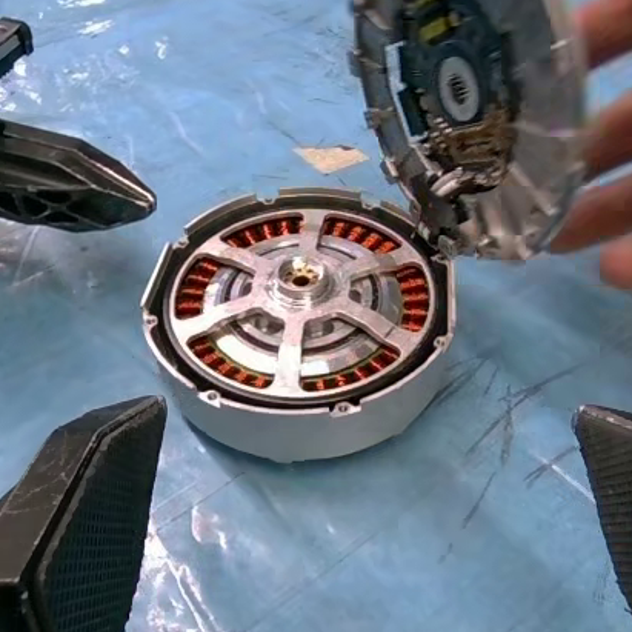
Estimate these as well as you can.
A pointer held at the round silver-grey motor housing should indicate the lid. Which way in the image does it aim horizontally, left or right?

right

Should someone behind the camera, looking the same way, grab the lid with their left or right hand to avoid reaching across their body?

right

